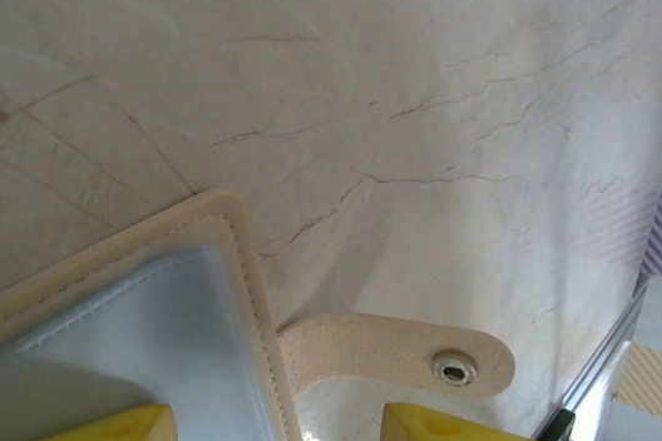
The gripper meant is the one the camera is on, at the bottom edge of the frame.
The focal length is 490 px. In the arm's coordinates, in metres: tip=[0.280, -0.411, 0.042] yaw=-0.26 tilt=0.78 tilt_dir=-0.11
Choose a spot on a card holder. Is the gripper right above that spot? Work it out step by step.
Card holder: pixel (156, 343)
Going straight down, the gripper lands at: (219, 391)
Gap right in the image ≈ -0.014 m
Gap up in the image ≈ 0.018 m
Image right, in the arm's axes = (cos(yaw), sin(yaw)) = (cos(-0.26), sin(-0.26)) = (0.966, -0.257)
Image up, in the arm's axes = (-sin(yaw), cos(yaw)) = (0.257, 0.966)
Move = gap right × image right + gap up × image up = -0.014 × (0.966, -0.257) + 0.018 × (0.257, 0.966) = (-0.009, 0.021) m
Goal = tip + move = (0.280, -0.411) + (-0.009, 0.021) = (0.271, -0.390) m
Distance to move = √((-0.009)² + 0.021²) = 0.023 m
Lined up (within 0.02 m)? 0.023 ≥ 0.02, so no
